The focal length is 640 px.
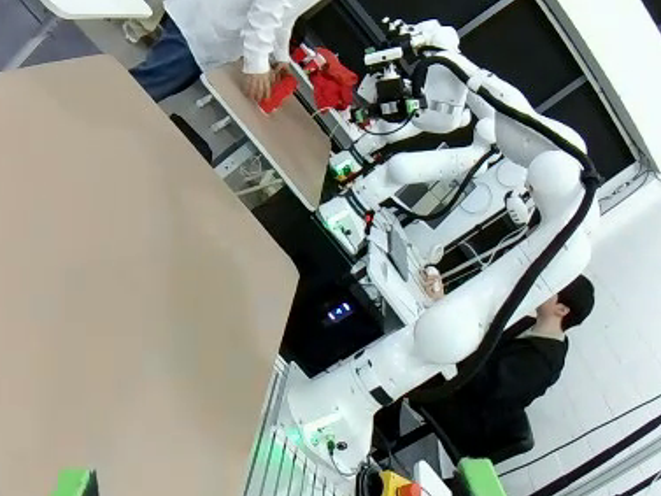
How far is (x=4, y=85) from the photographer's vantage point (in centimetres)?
76.3

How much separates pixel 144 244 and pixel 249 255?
311mm

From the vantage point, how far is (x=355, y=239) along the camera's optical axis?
2320mm

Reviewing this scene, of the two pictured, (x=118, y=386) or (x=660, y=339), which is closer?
(x=118, y=386)

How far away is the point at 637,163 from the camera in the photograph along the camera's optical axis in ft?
12.975

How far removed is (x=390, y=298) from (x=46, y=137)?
1946 mm

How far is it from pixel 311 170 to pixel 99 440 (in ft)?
6.194

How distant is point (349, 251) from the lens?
7.300ft

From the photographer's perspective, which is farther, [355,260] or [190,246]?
[355,260]

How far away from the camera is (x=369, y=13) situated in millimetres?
4006

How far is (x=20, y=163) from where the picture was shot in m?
0.693

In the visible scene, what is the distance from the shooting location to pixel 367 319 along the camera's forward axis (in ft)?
10.008

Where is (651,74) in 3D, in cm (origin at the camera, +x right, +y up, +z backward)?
(206.9, 114.3, -365.3)

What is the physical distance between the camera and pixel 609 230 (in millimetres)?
3830

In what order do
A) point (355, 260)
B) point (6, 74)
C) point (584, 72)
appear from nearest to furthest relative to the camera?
point (6, 74) < point (355, 260) < point (584, 72)

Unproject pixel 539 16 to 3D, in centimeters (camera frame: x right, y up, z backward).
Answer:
(137.2, 152.2, -384.2)

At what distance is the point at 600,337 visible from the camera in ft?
10.351

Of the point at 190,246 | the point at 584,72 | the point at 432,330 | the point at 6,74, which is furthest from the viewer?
the point at 584,72

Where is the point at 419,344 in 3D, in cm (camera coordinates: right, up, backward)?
(15.4, -16.3, -107.5)

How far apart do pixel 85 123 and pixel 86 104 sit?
0.195ft

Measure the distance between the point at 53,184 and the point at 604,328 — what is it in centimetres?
310.8

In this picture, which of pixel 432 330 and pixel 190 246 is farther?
pixel 432 330

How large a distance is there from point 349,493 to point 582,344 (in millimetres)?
2422
